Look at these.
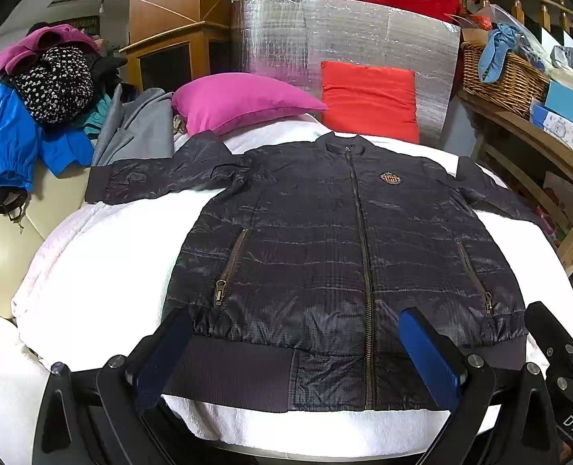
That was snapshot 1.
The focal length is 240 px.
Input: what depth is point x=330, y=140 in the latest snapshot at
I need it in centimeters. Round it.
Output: Around 66 cm
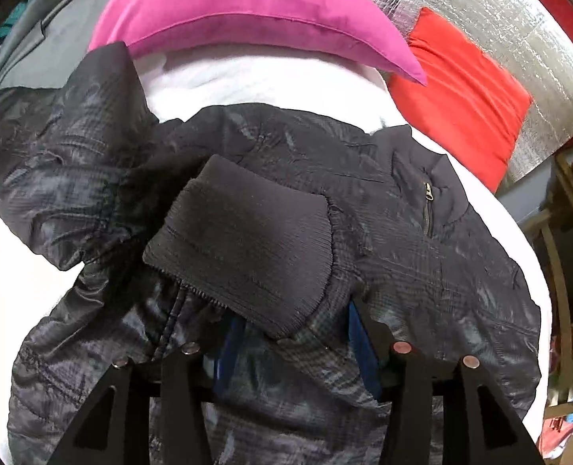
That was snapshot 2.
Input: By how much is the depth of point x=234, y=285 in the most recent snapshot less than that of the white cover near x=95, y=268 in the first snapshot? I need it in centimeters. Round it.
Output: 22 cm
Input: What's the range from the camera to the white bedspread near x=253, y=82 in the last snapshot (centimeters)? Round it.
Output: Around 24 cm
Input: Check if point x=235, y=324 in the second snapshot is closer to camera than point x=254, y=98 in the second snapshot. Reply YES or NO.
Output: YES
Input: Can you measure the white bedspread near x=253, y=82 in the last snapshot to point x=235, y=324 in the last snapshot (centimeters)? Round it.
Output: Around 26 cm
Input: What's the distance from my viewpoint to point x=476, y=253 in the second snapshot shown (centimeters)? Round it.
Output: Around 23 cm
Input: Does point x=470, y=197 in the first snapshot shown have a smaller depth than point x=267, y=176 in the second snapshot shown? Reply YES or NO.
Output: NO
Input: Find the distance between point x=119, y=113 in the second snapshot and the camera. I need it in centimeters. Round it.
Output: Around 12 cm
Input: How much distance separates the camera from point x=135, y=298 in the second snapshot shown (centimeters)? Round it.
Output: Around 11 cm
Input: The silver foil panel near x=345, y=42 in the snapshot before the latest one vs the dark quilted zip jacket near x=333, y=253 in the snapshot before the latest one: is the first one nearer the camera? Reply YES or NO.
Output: NO
